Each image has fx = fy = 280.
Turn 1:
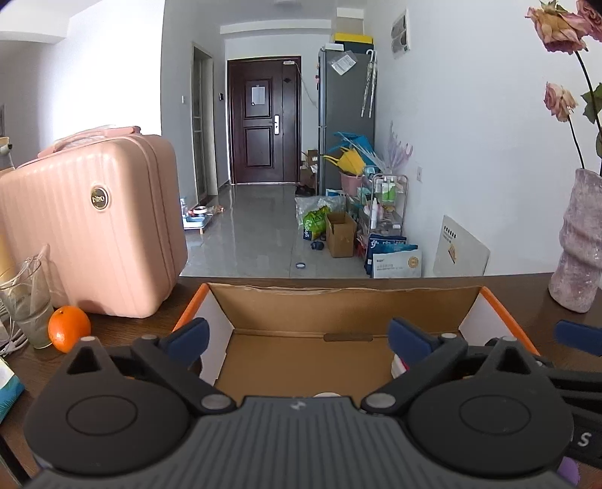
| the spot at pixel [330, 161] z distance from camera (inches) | 102.3 |
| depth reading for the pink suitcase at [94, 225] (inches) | 10.2 |
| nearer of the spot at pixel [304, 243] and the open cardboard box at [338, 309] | open cardboard box at [338, 309] |
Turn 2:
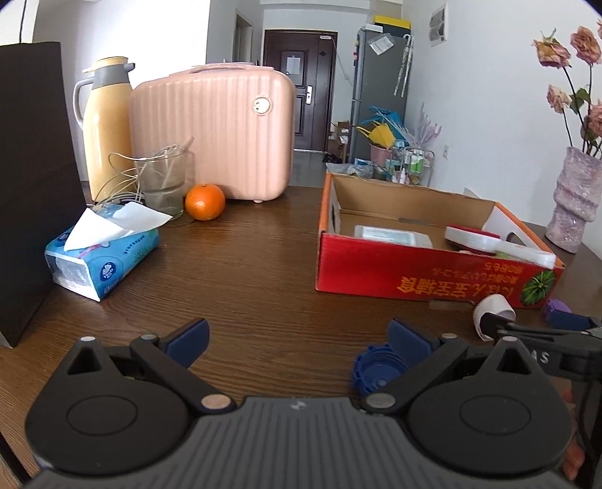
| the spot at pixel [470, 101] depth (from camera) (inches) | 49.6 |
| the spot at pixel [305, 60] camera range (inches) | 149.3 |
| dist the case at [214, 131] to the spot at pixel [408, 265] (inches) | 14.2 |
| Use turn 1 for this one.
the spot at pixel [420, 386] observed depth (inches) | 2.5 |
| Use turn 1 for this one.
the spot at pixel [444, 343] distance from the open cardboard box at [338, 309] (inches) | 8.5 |
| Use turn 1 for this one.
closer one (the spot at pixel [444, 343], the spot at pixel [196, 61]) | spot at pixel [444, 343] |
